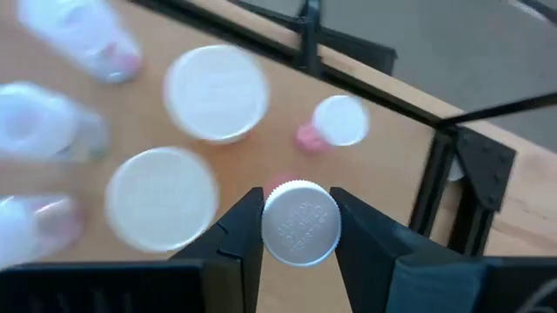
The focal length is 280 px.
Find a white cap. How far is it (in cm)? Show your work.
Location: (300, 218)
Edges: (301, 181), (301, 266)
Span in pixels = 266 - 181 = 85 px
True span: about 2.8 cm
Distance from the camera = focal length * true span / span in pixels = 280 * 2.8 / 85 = 9.2 cm
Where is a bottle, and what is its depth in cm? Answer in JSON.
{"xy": [76, 24], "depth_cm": 12.9}
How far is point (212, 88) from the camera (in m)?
0.129
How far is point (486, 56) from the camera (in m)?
1.234
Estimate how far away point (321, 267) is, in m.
0.198
